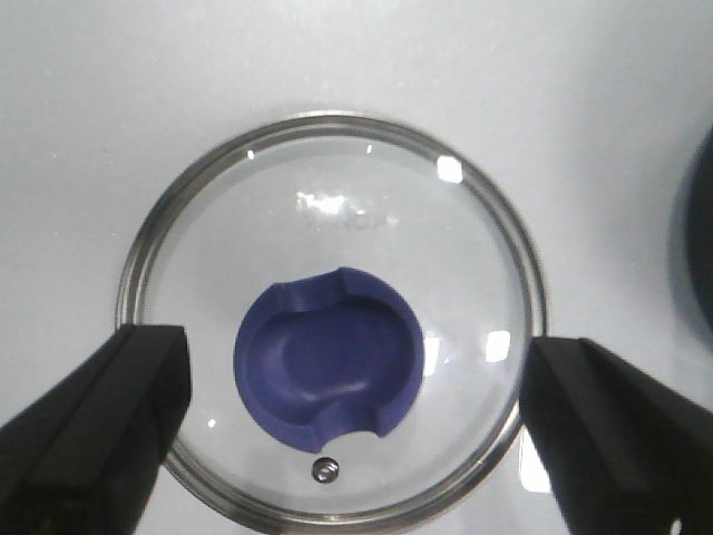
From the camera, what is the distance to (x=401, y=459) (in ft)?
0.750

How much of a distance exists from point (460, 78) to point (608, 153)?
67mm

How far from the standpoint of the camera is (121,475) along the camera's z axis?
7.6cm

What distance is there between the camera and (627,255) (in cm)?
22.5

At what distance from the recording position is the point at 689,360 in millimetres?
227

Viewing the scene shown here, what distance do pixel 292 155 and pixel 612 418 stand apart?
0.167 metres

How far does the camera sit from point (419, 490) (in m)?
0.229

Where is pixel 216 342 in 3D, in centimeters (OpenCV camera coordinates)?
(-5.8, 4.1, 22.7)

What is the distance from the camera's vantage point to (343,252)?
226mm

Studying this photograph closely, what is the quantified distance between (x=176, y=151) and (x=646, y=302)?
0.202m

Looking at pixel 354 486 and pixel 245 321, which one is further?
pixel 354 486

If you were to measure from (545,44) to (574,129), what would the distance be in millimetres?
36

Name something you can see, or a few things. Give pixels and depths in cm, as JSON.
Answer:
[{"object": "blue knob", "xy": [330, 358], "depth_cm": 17.7}, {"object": "lid", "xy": [334, 212], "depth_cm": 22.5}]

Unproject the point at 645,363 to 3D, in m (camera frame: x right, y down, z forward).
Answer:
(0.119, 0.050, 0.227)

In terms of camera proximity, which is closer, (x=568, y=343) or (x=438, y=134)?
(x=568, y=343)

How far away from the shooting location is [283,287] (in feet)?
0.555

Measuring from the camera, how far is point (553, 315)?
0.745 feet

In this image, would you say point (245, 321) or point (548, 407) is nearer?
point (548, 407)
